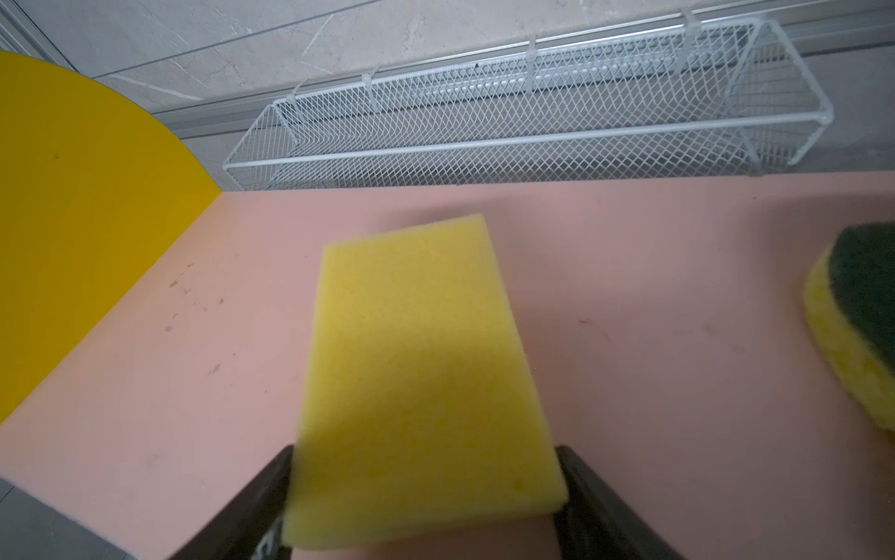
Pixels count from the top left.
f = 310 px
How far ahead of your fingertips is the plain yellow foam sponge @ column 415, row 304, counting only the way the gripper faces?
2.3 centimeters
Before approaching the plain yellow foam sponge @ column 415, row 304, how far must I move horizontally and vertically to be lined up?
Left: 0.6 centimeters, then up: 3.7 centimeters
